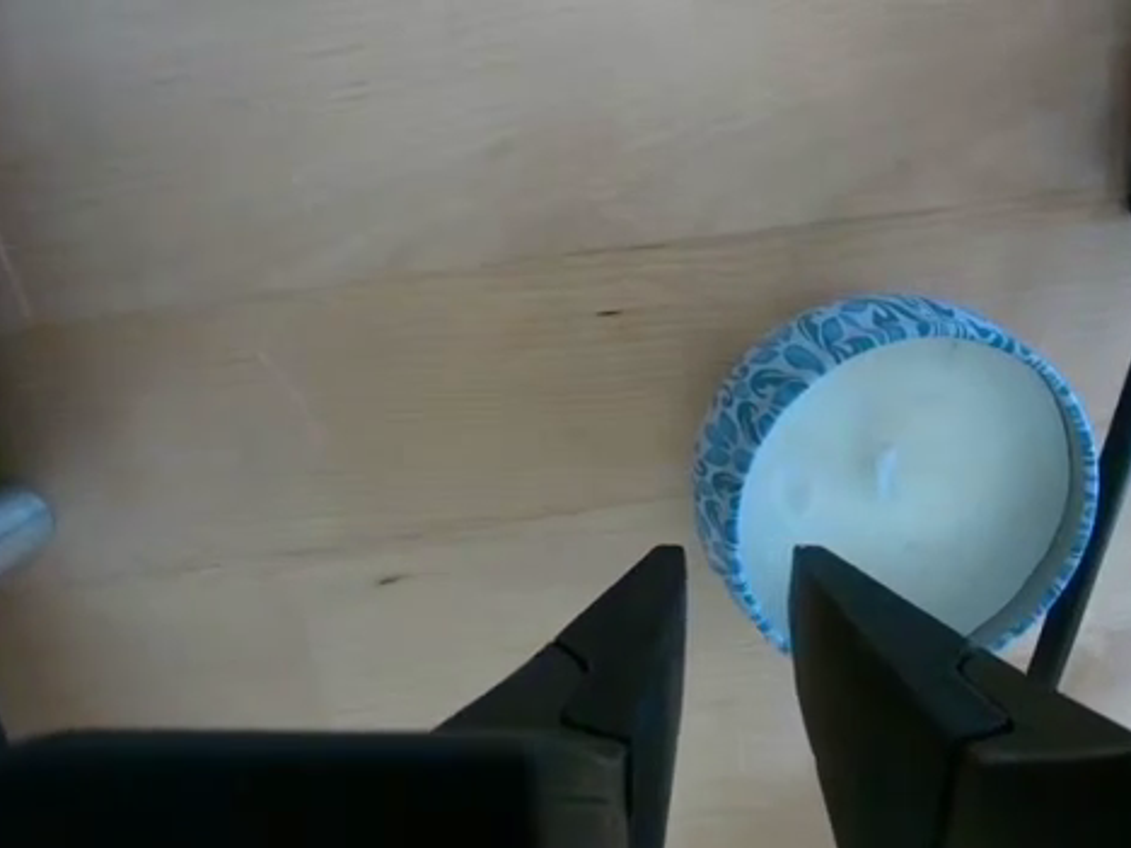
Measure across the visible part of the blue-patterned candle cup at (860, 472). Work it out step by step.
Physical size ≈ 6.1 cm
Endpoints: (694, 475), (1095, 470)
Apparent size = √((1095 - 694)² + (475 - 470)²) = 401 px
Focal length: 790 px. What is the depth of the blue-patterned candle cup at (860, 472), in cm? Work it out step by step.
Distance = focal length × physical size / apparent size = 790 × 6.1 / 401 = 12.0 cm
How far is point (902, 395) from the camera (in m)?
0.118
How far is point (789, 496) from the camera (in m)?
0.121
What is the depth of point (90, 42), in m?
0.117
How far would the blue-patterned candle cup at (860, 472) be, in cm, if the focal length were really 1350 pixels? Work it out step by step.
Distance = focal length × physical size / apparent size = 1350 × 6.1 / 401 = 20.5 cm
